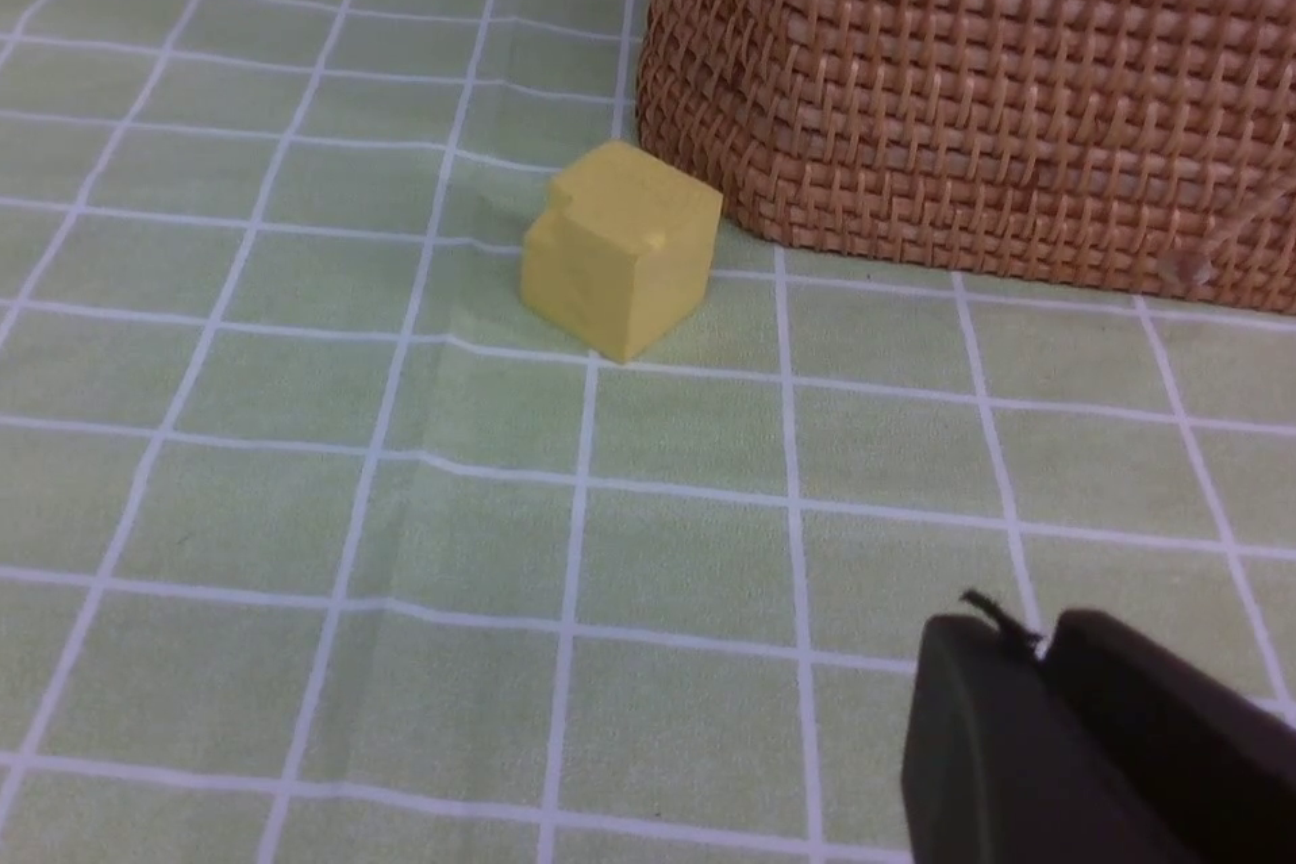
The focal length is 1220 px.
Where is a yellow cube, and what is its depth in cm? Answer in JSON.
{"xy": [623, 249], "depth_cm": 27.9}
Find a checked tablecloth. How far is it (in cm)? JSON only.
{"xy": [80, 498], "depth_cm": 26.3}
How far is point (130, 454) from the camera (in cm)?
27.3
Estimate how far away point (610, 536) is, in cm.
26.5
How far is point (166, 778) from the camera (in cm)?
22.0
